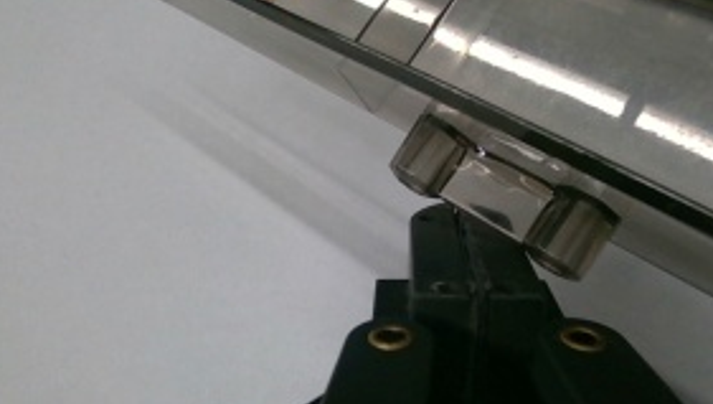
Give me the depth of the point at 589,257. I need it in cm. roughly 7.5 centimetres
I wonder if the drawer @ 625,67 is further away from the camera than the point at 166,3. Reply YES or NO. NO
Would you say the point at 653,115 sits under 8 centimetres away from the camera? Reply YES or NO. NO
in the picture how much farther away the point at 346,179 is than the point at 622,308
I need it in cm. roughly 3.5 centimetres
Identify whichever of the point at 653,141 and the point at 546,255 lies farther from the camera. the point at 653,141
